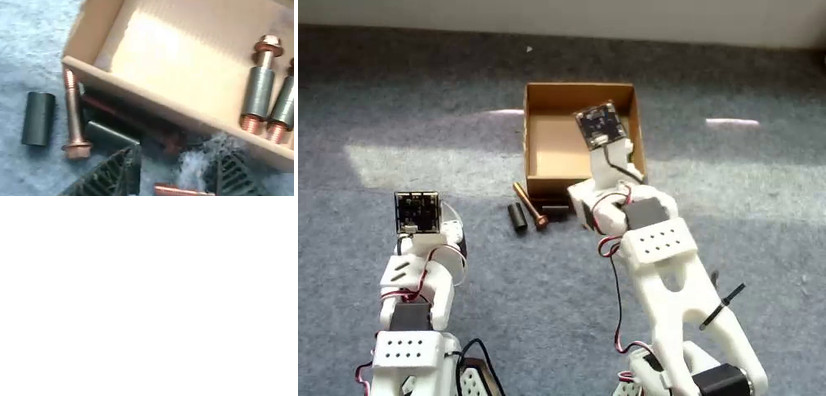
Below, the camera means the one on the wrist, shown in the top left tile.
nearer the camera? the cardboard box seen at (170,34) or the copper bolt seen at (183,192)
the copper bolt
How far back from the lens is the flat dark sleeve seen at (110,135)?
around 0.194 m
What is the longest dimension of the round dark sleeve seen at (38,118)?
around 0.033 m
